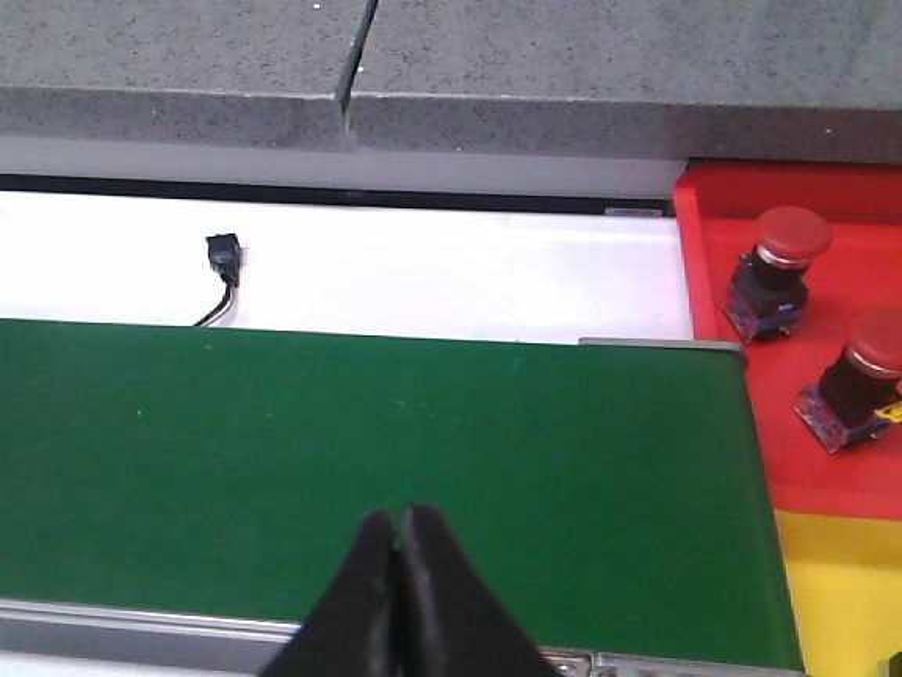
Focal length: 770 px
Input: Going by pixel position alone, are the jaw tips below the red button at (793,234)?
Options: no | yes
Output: yes
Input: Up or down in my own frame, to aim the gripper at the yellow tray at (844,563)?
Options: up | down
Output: down
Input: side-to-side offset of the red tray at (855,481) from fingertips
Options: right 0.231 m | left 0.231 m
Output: right 0.231 m
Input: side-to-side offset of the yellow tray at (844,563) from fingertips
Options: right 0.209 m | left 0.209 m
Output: right 0.209 m
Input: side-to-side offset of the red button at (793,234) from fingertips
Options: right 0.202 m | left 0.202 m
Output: right 0.202 m
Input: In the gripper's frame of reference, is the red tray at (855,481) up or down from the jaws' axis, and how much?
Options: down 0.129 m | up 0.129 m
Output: down 0.129 m
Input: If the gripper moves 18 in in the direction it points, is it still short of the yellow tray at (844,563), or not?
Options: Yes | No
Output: No
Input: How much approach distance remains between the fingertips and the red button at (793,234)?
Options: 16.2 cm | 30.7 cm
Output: 30.7 cm
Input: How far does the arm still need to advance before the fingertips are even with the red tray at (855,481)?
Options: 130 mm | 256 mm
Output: 256 mm
